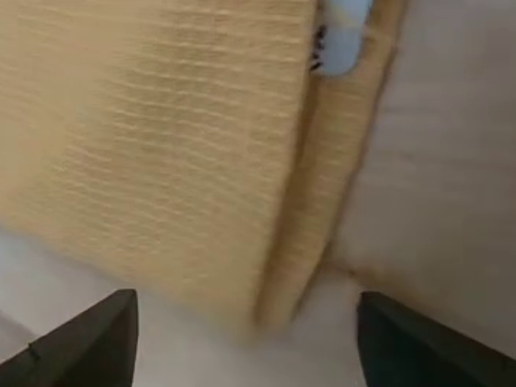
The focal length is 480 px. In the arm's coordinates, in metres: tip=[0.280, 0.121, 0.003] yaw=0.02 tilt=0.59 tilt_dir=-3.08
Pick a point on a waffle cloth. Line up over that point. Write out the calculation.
Waffle cloth: at (85, 93)
Going straight down, the gripper lands at: (273, 290)
Error right in the picture ≈ -0.059 m
Error up in the picture ≈ 0.043 m
Picture right, in the arm's axes = (cos(yaw), sin(yaw)) = (cos(0.02), sin(0.02)) = (1.000, 0.020)
Picture up, in the arm's axes = (-sin(yaw), cos(yaw)) = (-0.020, 1.000)
Move = error right × picture right + error up × picture up = -0.059 × (1.000, 0.020) + 0.043 × (-0.020, 1.000) = (-0.060, 0.042) m
Goal = tip + move = (0.280, 0.121) + (-0.060, 0.042) = (0.220, 0.163) m
Length of the move = √((-0.060)² + 0.042²) = 0.073 m
Lined up to begin with (within 0.02 m)? 0.073 ≥ 0.02, so no
